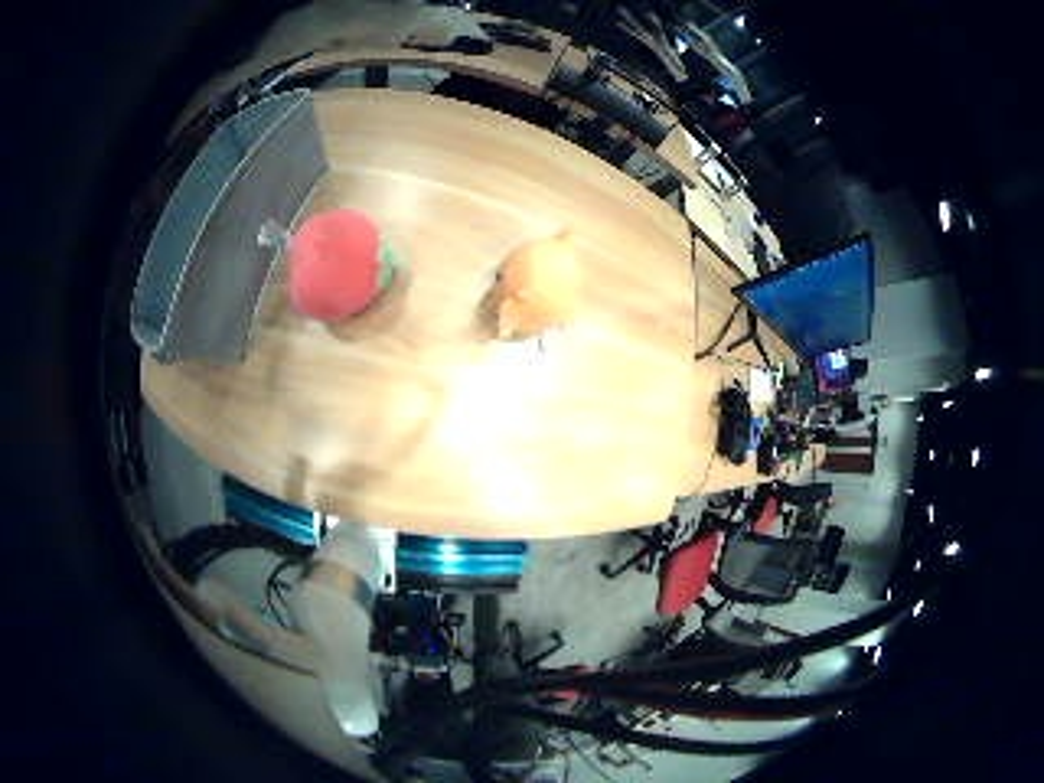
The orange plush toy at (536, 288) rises 11.9cm from the table.
